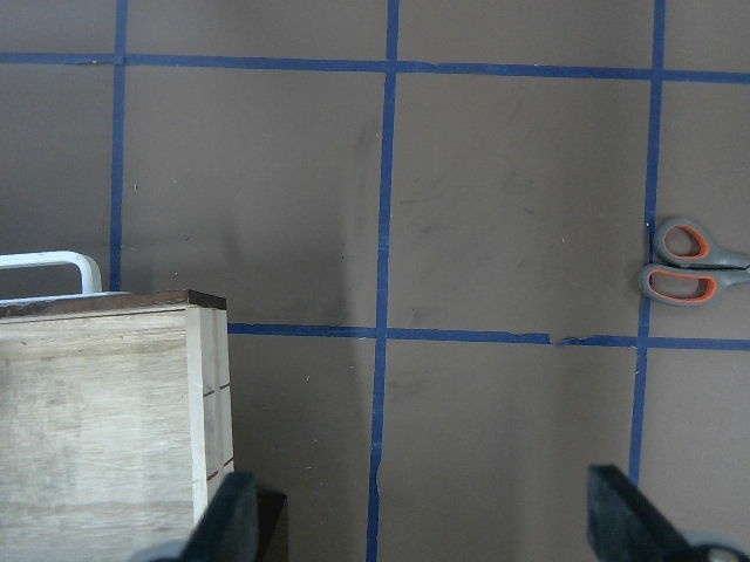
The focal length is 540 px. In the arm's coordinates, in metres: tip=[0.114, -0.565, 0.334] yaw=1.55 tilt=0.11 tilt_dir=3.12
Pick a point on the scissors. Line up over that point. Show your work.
Scissors: pixel (707, 266)
Going straight down, the gripper lands at: (395, 348)
Error right in the image ≈ 0.285 m
Error up in the image ≈ 0.069 m
Image right, in the arm's axes = (cos(yaw), sin(yaw)) = (cos(1.55), sin(1.55)) = (0.021, 1.000)
Image up, in the arm's axes = (-sin(yaw), cos(yaw)) = (-1.000, 0.021)
Move = error right × image right + error up × image up = 0.285 × (0.021, 1.000) + 0.069 × (-1.000, 0.021) = (-0.063, 0.286) m
Target = tip + move = (0.114, -0.565) + (-0.063, 0.286) = (0.051, -0.279) m
Distance to move = √((-0.063)² + 0.286²) = 0.293 m
Lined up before the move (within 0.02 m)? 0.293 ≥ 0.02, so no
